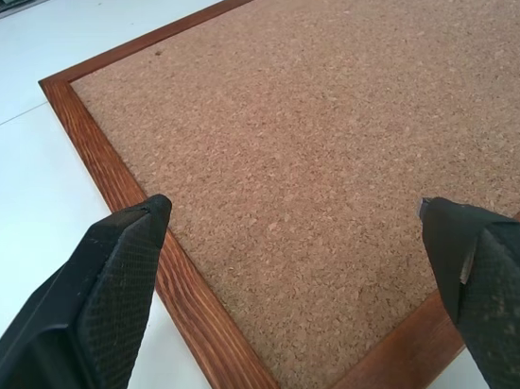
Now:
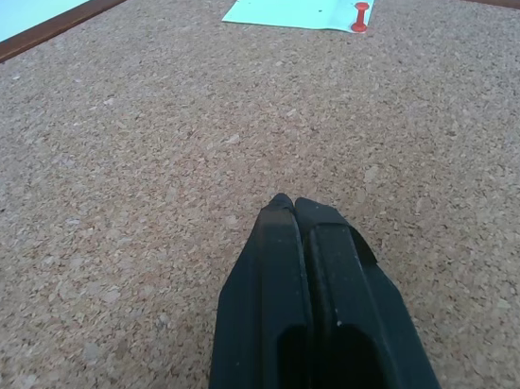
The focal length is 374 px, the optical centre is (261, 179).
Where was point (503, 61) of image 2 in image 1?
out of view
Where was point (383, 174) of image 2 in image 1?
[506, 54]
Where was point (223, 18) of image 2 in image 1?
out of view
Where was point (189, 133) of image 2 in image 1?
[395, 29]
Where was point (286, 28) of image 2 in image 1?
out of view
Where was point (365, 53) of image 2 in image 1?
out of view
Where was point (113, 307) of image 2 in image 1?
[364, 84]
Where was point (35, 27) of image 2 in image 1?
out of view
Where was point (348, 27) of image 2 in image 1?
out of view
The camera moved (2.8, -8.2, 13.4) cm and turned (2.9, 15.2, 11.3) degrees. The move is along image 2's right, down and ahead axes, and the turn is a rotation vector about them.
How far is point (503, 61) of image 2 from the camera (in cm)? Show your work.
Same point in image 1: out of view, so can't triangulate
Depth by eye ~ 15.6 cm
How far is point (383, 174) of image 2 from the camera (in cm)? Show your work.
Same point in image 1: (506, 54)
Lens distortion: small
Without the rotation = (506, 54) rotated by (-2.9, -15.2, -11.3) degrees = (358, 57)
Disparity in y = 57 - 174 = -117 px
Pixels from centre = 57 - 179 = -122 px
Depth = (focal length * move down - pixels from centre * move ahead) / disparity = (374 * (-8.2) - (-122) * 13.4) / (-117) = (-3066.8 - (-1634.8)) / (-117) = -1432 / (-117) = 12.2 cm
